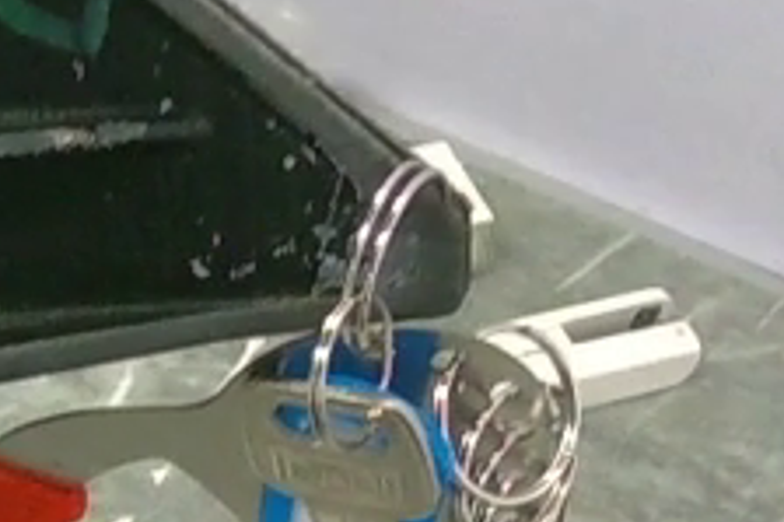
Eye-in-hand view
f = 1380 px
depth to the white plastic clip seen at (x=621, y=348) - 0.591 m
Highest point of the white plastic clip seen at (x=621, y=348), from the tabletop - 0.029 m
